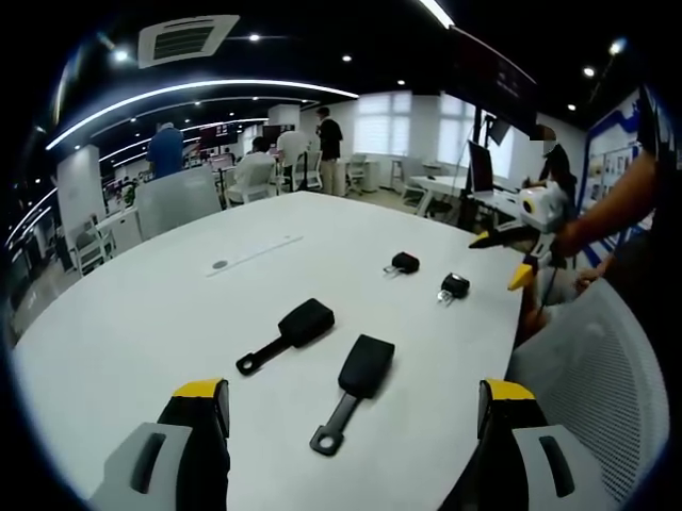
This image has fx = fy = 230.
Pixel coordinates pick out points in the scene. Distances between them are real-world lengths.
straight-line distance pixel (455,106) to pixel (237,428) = 179 inches
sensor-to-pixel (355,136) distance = 173 inches
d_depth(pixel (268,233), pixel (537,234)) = 14 inches
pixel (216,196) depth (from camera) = 38 inches
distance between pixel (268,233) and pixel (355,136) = 187 inches
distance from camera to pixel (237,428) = 7 inches
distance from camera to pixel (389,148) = 158 inches
